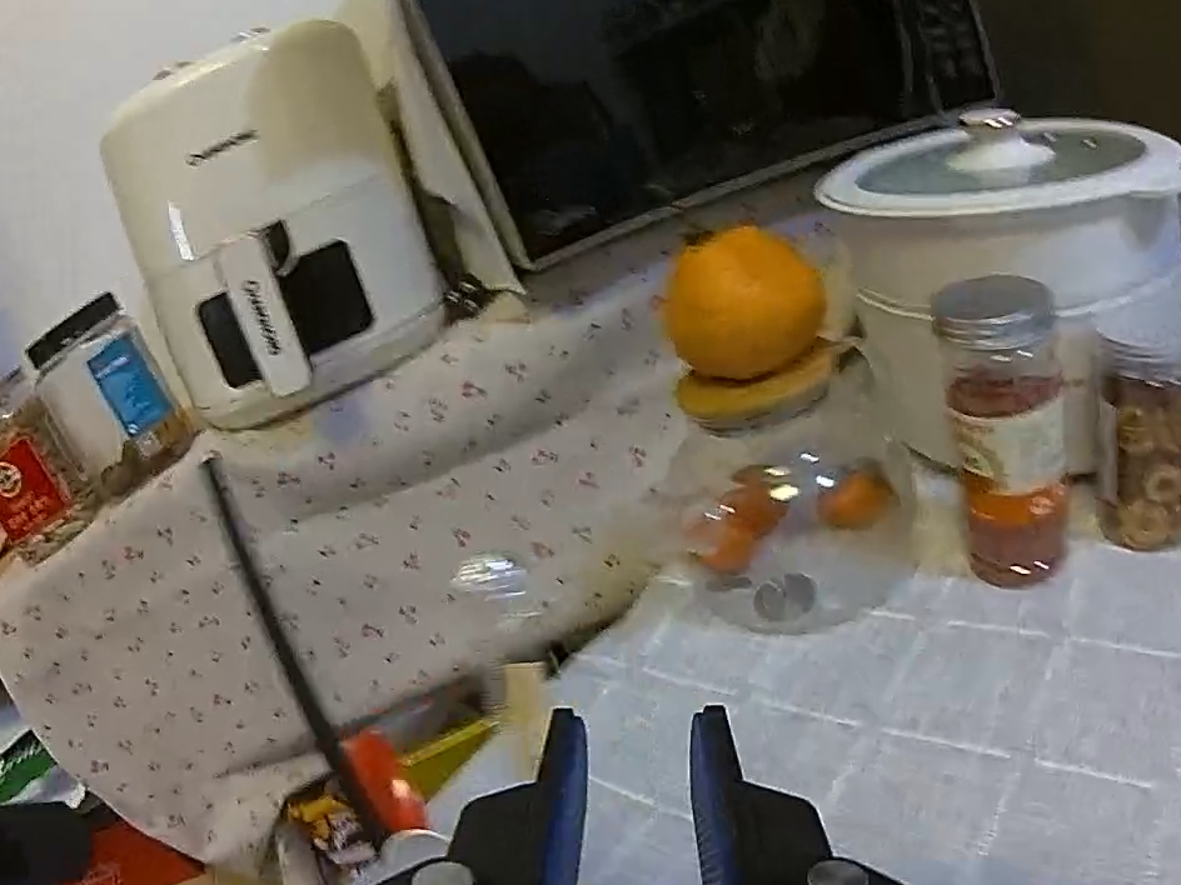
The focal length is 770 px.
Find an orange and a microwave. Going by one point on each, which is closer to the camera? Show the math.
Orange: at (745, 298), depth ~ 32.8 cm
Microwave: at (647, 44), depth ~ 44.5 cm
Comparison: 32.8 < 44.5
Closer to the camera: orange
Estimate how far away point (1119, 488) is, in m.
0.337
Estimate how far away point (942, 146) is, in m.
0.442
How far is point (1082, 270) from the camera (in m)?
0.313
